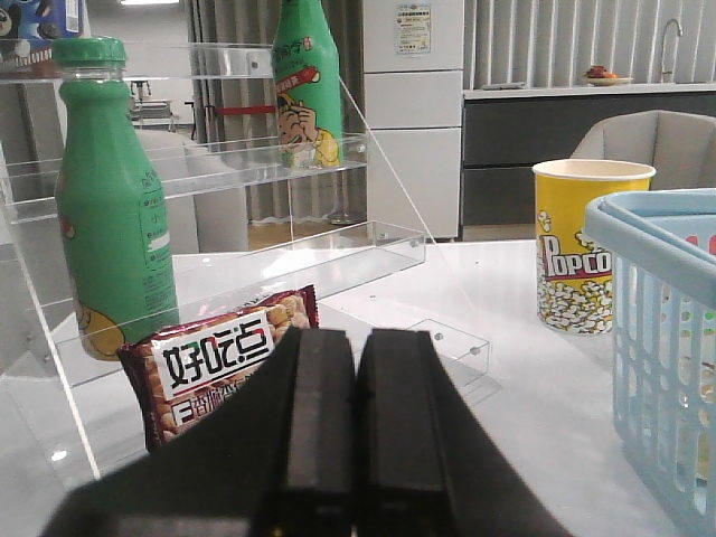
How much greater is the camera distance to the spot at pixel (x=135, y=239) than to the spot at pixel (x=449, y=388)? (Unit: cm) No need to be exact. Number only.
26
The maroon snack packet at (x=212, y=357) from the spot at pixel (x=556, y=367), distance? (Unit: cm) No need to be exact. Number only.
35
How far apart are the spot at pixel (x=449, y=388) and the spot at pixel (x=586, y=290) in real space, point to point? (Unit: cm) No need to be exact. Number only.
54
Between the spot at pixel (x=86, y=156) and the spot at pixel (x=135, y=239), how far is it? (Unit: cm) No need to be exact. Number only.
6
